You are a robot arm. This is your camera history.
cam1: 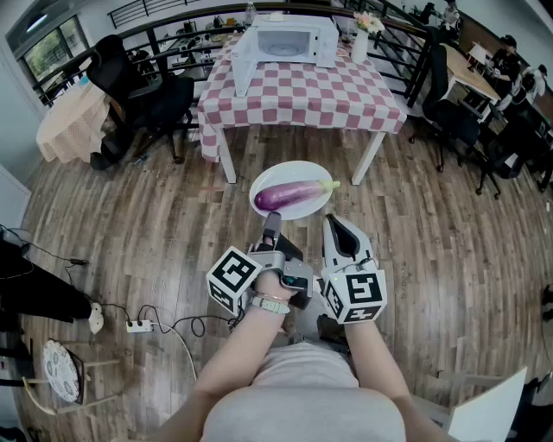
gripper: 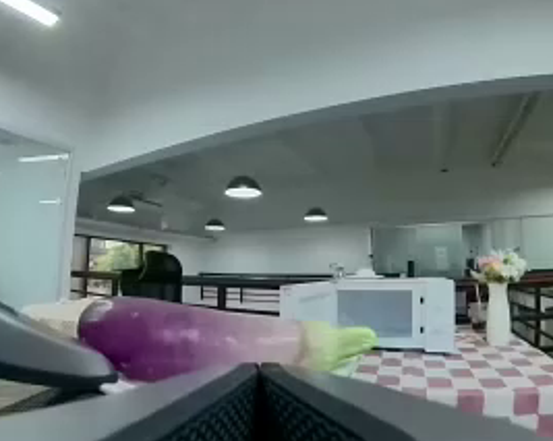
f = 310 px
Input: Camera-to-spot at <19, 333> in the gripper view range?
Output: 0.4 feet
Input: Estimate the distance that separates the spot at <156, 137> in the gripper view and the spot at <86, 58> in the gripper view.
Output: 5.2 feet
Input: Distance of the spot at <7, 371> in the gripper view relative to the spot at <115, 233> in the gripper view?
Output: 19.8 feet
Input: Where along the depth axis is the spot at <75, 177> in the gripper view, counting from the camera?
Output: 10.5 feet
